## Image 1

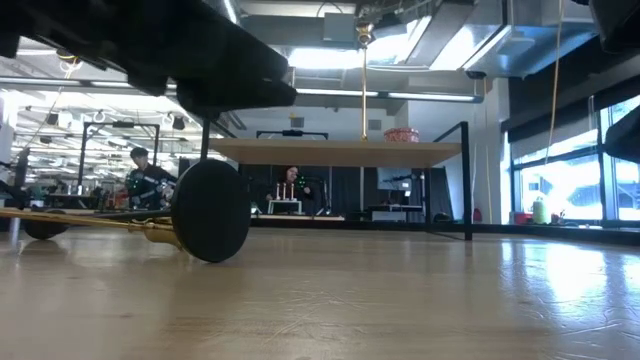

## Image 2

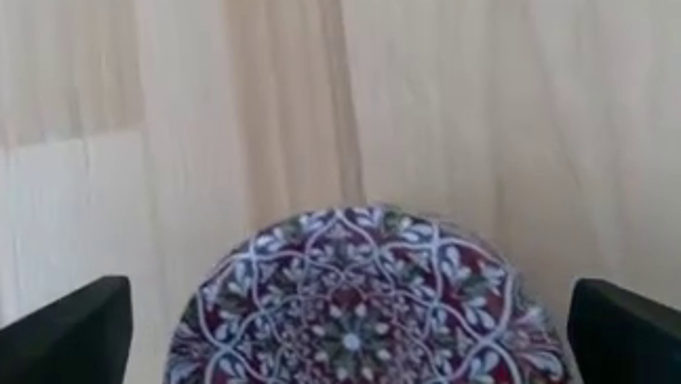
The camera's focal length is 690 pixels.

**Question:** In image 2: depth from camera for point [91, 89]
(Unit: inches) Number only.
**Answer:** 5.9

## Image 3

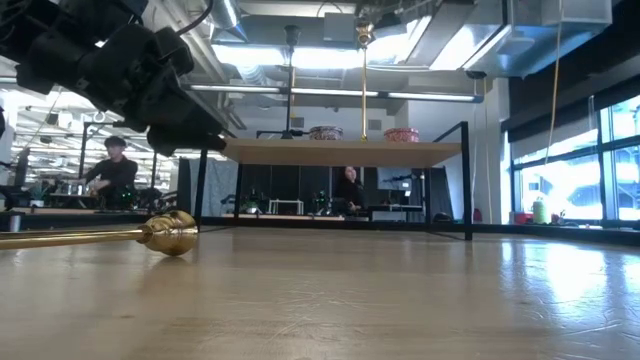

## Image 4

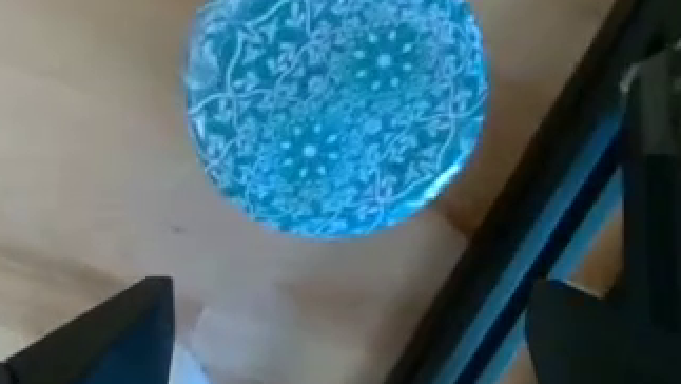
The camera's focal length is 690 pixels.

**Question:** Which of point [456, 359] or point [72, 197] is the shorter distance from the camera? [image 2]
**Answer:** point [456, 359]

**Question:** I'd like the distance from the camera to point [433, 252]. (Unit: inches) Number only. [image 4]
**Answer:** 8.0

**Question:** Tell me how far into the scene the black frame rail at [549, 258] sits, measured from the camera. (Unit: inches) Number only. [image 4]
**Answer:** 7.5

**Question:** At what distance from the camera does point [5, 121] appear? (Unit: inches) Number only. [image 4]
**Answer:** 6.3

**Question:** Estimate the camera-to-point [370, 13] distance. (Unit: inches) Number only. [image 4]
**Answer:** 5.0

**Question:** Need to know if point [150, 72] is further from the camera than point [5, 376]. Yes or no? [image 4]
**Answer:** yes

